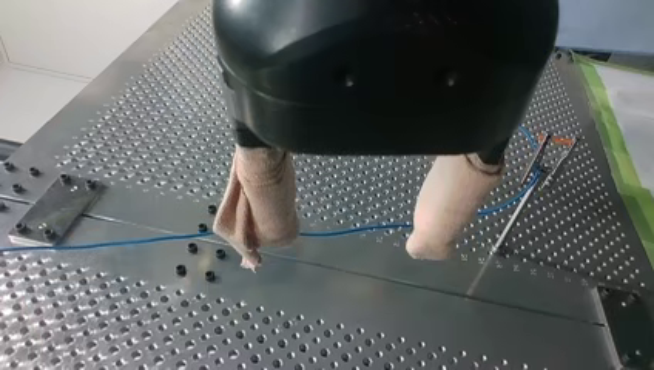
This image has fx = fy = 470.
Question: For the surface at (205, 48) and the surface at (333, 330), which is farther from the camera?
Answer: surface at (205, 48)

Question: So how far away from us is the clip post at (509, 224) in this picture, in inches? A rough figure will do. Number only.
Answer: 21

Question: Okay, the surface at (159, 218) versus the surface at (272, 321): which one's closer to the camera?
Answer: surface at (272, 321)

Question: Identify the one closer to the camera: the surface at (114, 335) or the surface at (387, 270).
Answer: surface at (114, 335)

